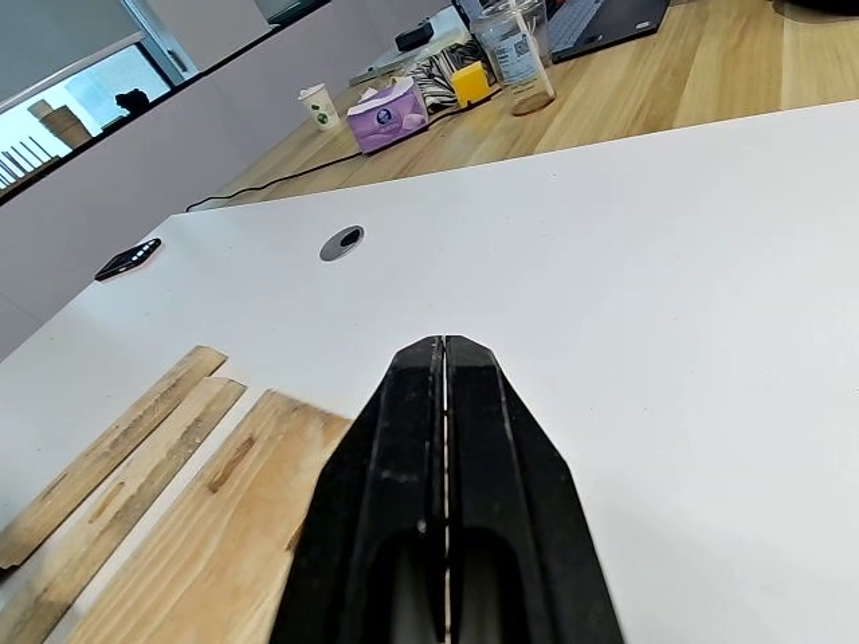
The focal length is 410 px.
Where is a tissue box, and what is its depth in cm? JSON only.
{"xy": [389, 114], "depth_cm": 65.4}
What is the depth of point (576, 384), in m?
0.228
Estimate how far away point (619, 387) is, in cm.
21.7
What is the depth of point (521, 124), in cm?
53.9
